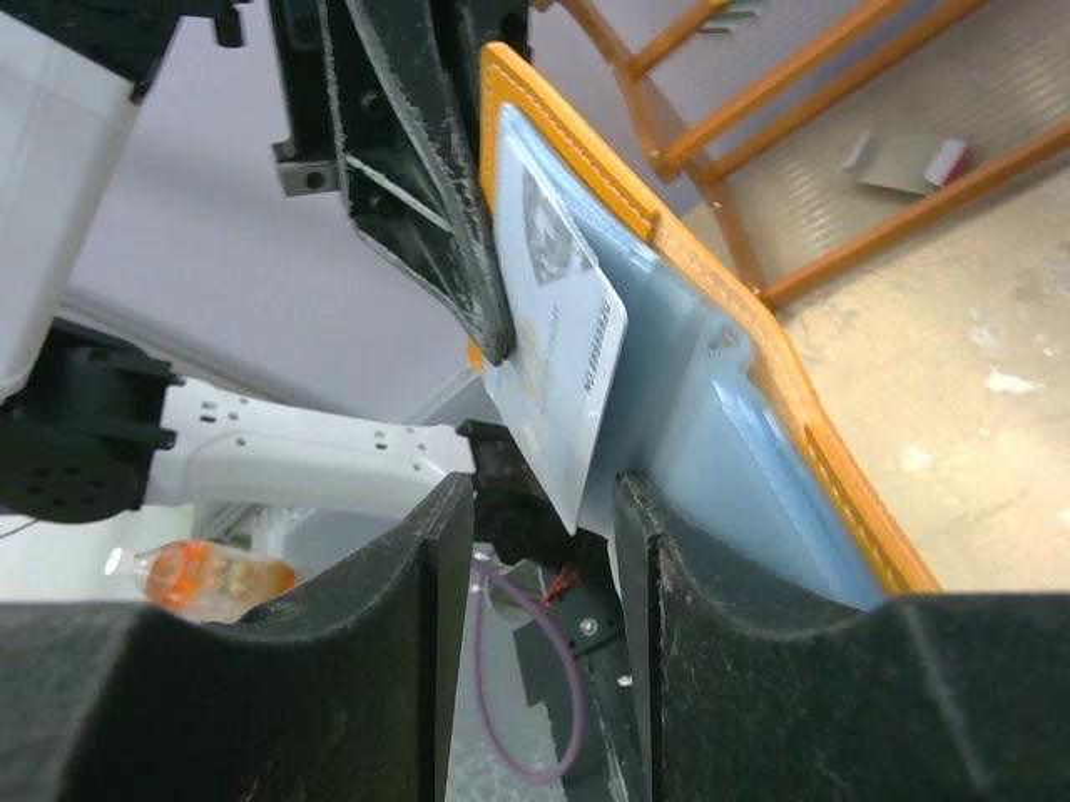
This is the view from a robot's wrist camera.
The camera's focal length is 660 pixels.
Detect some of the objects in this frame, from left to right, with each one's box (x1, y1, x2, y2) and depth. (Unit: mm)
clear plastic bottle: [105, 540, 296, 622]; 750 mm
orange wooden rack: [533, 0, 1070, 309]; 448 mm
small white box: [843, 130, 970, 195]; 483 mm

